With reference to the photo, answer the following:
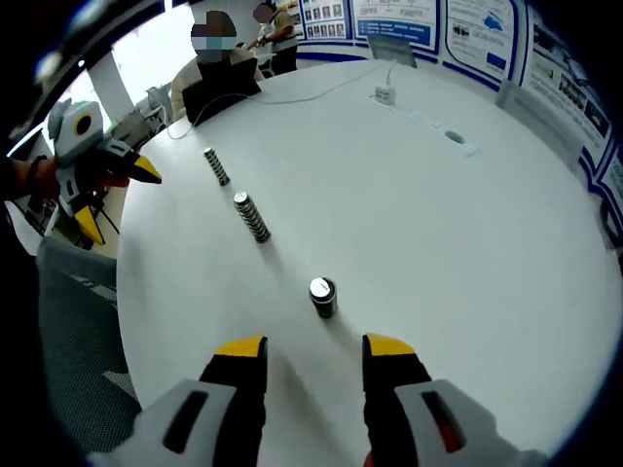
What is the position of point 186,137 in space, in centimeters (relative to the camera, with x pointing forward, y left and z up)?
(39.0, 32.3, 25.9)

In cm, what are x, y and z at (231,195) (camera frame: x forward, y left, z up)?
(23.9, 10.7, 5.8)

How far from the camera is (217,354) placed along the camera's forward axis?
0.080 m

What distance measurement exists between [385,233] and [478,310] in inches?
4.67

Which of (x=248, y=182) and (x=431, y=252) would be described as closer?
(x=431, y=252)

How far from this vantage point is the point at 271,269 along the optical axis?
0.180 m

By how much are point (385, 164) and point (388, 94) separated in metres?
0.218

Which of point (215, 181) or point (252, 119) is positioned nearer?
point (215, 181)

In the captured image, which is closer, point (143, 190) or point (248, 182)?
point (248, 182)

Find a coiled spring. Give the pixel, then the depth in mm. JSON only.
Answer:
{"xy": [252, 216], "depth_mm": 164}

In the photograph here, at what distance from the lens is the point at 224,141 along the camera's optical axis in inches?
12.85

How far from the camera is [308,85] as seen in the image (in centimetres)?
45.9

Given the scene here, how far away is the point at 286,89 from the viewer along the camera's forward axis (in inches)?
17.85

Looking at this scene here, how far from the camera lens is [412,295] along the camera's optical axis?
0.500 feet

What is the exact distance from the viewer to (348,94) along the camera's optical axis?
385 mm

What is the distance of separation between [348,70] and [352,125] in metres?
0.497

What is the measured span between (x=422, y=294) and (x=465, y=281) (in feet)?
0.161

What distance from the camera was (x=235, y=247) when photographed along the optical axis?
0.646 ft
